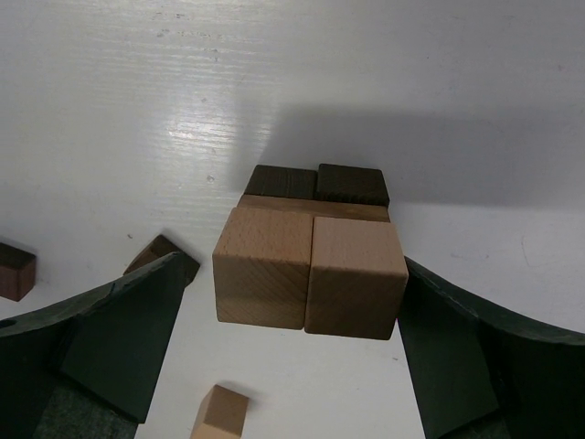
**Which of the dark brown cube @ column 16, row 262 or the dark block @ column 340, row 183 could be slid left, as the camera sees it, without getting any closer to the other?**
the dark brown cube

**If the gripper pulled the dark brown cube @ column 16, row 262 sideways toward itself, which way would the dark brown cube @ column 16, row 262 slide, right or left, from the camera's view?**
right

